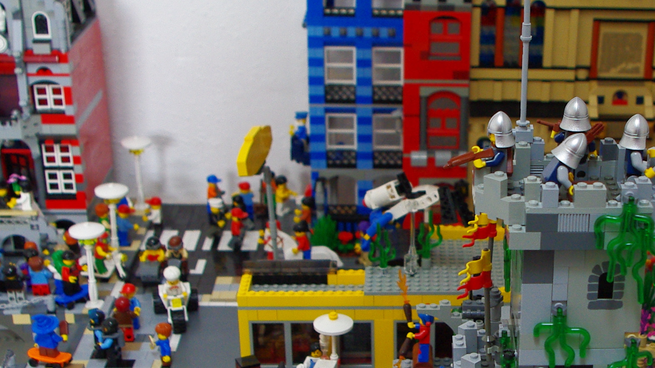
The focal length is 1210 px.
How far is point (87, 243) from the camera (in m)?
1.106
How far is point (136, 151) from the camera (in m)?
1.341
